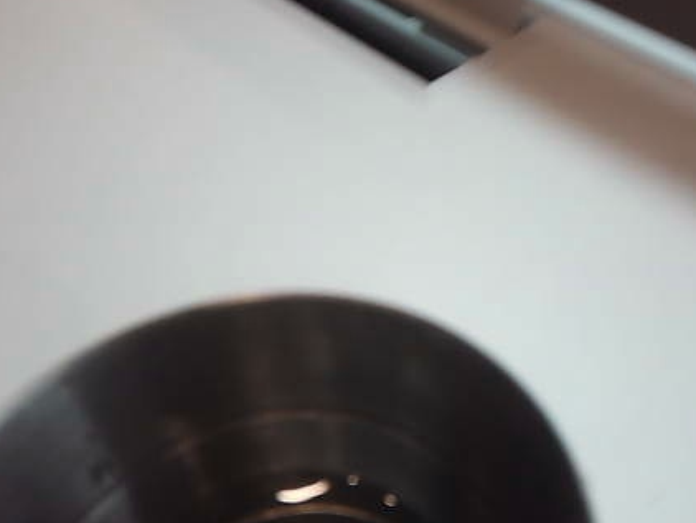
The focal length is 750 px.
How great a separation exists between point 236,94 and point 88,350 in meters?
0.202

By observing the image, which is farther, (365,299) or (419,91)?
(419,91)

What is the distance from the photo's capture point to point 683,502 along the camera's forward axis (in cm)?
28.7

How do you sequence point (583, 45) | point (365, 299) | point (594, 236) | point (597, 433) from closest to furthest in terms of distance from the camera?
point (597, 433) < point (365, 299) < point (594, 236) < point (583, 45)

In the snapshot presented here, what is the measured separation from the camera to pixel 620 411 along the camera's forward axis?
316 millimetres

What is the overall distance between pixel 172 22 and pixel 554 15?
27.1 centimetres

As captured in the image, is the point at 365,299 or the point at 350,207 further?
the point at 350,207

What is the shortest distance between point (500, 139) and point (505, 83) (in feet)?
0.198

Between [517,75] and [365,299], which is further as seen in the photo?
[517,75]

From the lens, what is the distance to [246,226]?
0.392m

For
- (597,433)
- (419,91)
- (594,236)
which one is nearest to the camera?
(597,433)

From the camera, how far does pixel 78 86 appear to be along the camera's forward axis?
0.475 metres

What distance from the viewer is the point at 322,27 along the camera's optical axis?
0.531 meters

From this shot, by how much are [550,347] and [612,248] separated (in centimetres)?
8.0

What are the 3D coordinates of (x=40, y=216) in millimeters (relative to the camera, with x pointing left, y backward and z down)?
(154, -395, -22)

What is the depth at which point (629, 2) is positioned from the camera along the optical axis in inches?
19.57

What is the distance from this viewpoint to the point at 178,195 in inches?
16.08

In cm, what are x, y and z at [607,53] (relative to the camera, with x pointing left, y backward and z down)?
(-18.1, -51.9, -14.5)

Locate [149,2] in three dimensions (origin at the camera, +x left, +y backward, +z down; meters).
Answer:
(0.137, -0.548, -0.179)

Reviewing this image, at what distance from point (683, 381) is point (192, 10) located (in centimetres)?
40.6

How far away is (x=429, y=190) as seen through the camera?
0.415 metres

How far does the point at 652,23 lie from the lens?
1.614 feet

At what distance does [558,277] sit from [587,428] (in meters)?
0.087
